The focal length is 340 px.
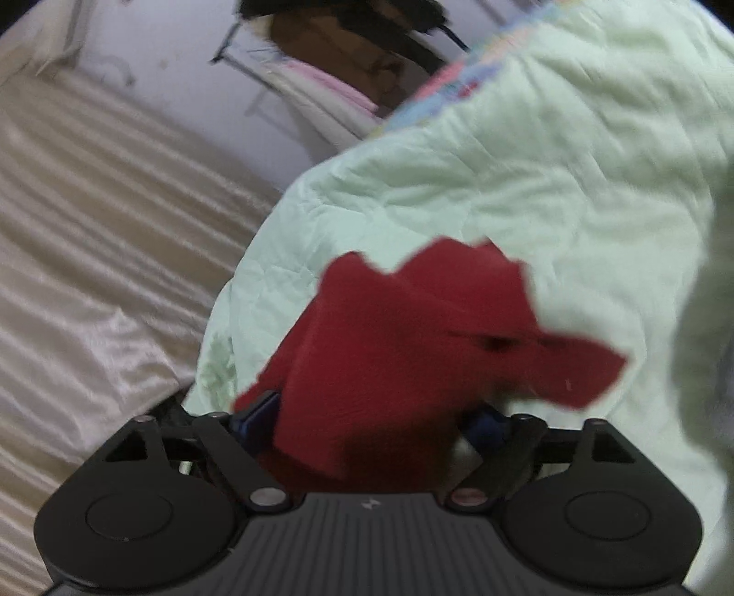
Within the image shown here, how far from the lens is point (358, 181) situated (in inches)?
12.73

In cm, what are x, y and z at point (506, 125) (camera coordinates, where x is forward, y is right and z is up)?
(20.8, 10.2, 14.0)

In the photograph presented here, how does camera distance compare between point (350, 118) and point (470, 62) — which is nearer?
point (470, 62)

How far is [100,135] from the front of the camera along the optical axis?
1.007m

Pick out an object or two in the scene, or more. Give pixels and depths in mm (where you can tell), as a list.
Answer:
- beige satin curtain (92, 229): 969 mm
- grey garment (723, 405)
- pale green quilt (527, 174): 222 mm

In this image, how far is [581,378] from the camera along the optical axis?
0.414ft

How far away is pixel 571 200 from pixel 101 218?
58.26 inches

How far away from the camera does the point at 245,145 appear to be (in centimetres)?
142.1

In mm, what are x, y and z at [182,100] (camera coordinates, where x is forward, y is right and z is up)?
(1193, -871, 1018)

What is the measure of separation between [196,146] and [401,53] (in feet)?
3.630

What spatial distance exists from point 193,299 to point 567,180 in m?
1.286

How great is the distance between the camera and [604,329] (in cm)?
15.1

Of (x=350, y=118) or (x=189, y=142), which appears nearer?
(x=350, y=118)

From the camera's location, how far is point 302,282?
426 mm

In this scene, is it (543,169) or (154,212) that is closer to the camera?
(543,169)

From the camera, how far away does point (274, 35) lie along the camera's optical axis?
0.721m

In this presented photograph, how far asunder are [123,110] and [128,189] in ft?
1.618

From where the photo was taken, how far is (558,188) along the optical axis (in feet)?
0.683
